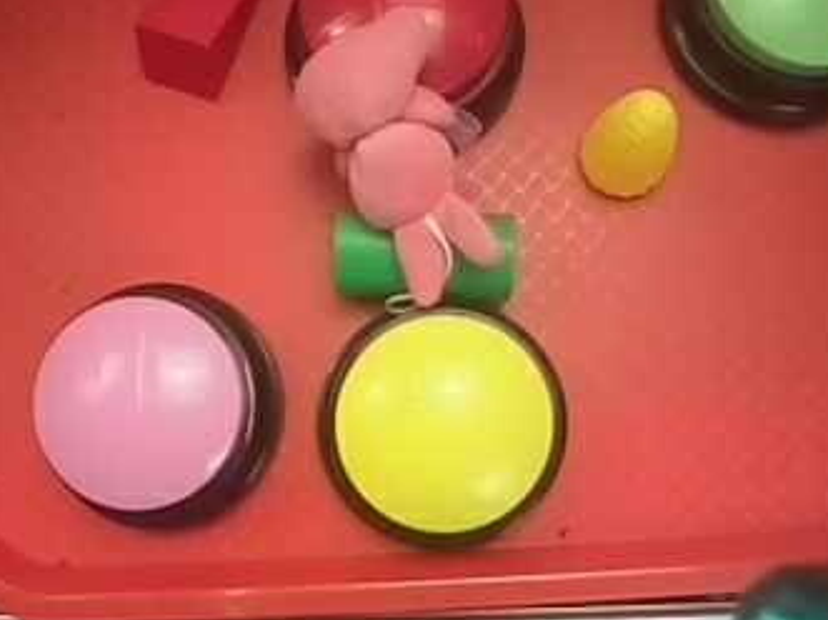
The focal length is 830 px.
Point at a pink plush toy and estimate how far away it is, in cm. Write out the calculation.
Location: (391, 128)
Endpoints: (343, 36), (484, 264)
Apparent size = sqrt((484 - 343)^2 + (264 - 36)^2) = 268 px
True size ≈ 8.2 cm
Distance from the camera = focal length * true size / apparent size = 830 * 8.2 / 268 = 25.4 cm
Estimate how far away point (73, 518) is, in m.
0.298
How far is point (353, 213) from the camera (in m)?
0.278
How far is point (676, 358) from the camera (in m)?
0.305
